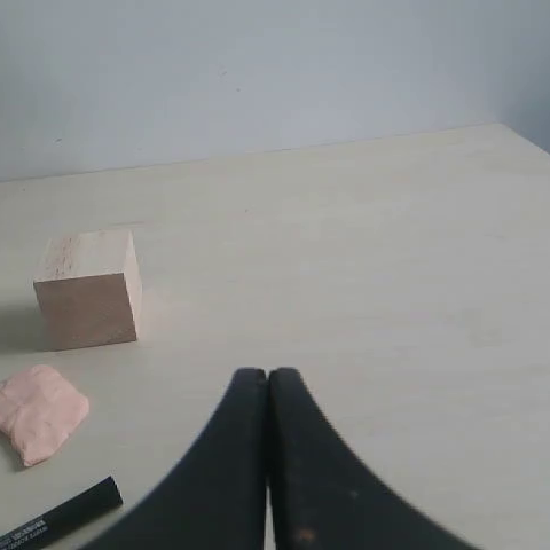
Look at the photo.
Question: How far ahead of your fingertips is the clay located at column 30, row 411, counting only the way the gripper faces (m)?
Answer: 0.194 m along the approach axis.

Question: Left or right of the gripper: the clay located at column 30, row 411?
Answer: Pretty sure it's left.

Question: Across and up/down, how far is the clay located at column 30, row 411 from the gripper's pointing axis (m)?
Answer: Go 0.141 m left and 0.139 m down.

